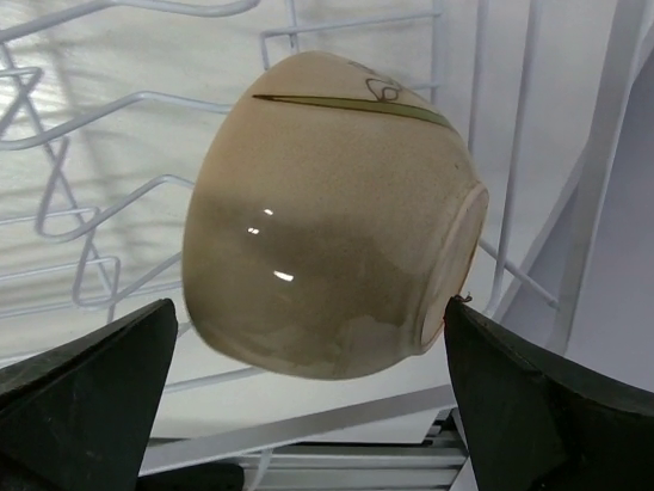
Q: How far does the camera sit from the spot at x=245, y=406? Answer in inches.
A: 12.8 inches
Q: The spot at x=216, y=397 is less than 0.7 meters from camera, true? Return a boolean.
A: true
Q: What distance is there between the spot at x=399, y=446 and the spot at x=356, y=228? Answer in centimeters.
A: 33.3 centimeters
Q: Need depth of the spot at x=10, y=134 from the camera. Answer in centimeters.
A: 20.8 centimeters
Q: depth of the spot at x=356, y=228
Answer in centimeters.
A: 11.8 centimeters
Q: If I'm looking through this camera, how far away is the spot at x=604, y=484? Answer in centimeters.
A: 6.4 centimeters
